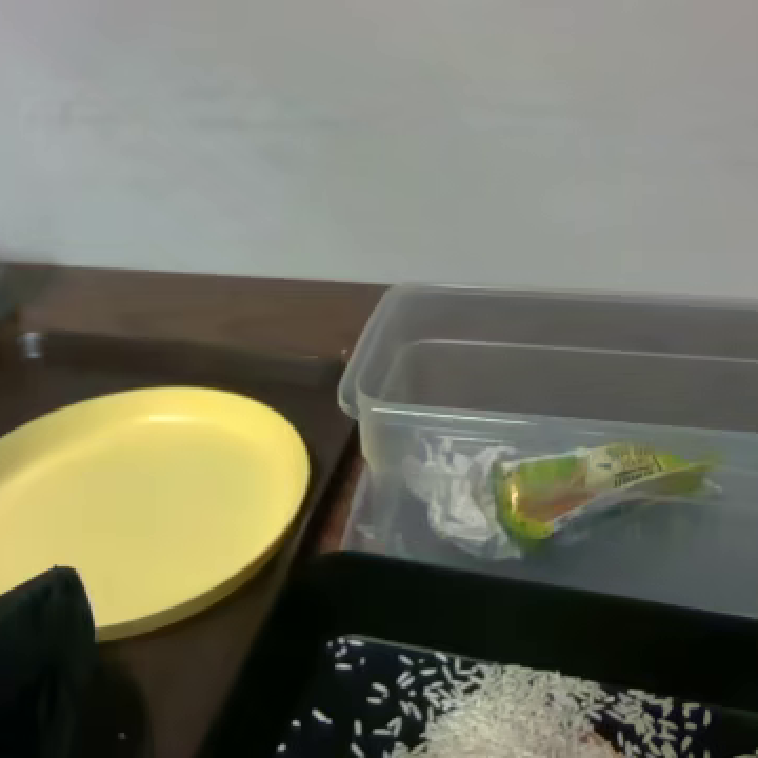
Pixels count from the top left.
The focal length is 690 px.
Give the along-axis distance from the fingertip plane to the pale yellow plate at column 140, row 491. I need it in millimetres. Tell me briefly.
Looks like 235 mm.
Exercise: find the lateral displacement from the fingertips to the pale yellow plate at column 140, row 491. I need it in millimetres. Reply in plain English.
For the pale yellow plate at column 140, row 491: 148 mm left.
